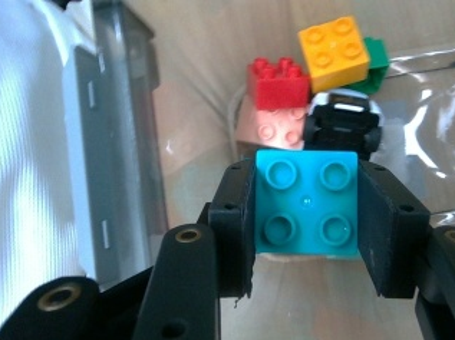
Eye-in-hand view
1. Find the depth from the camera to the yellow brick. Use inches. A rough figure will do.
7 inches.
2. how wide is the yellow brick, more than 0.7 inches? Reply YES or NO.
YES.
